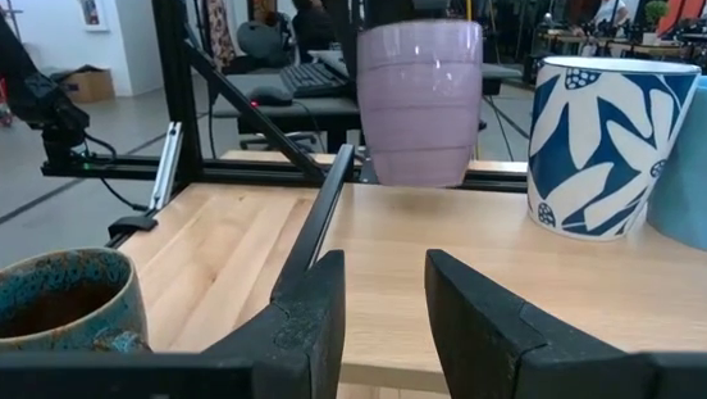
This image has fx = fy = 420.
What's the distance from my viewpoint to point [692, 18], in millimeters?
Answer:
3420 mm
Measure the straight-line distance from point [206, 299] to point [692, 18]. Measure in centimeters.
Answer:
451.5 cm
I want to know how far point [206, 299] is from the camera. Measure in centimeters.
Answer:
44.1 cm
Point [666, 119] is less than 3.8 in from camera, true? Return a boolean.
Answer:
false
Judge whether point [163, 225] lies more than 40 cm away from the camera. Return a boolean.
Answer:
true
